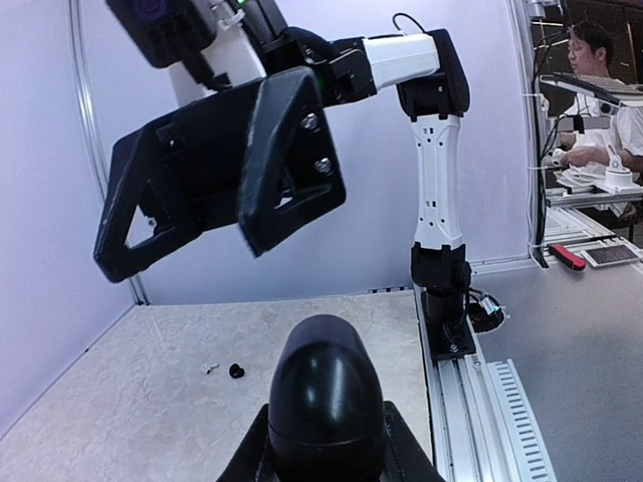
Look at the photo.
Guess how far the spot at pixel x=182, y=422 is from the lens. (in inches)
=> 17.5 inches.
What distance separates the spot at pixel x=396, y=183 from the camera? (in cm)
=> 72.0 centimetres.
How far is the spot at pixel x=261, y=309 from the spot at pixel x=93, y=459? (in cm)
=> 45.5 centimetres.
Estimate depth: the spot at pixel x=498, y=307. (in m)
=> 0.563 metres.
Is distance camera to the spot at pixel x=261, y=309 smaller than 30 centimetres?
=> Nope.
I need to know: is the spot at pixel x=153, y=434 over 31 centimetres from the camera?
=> Yep.
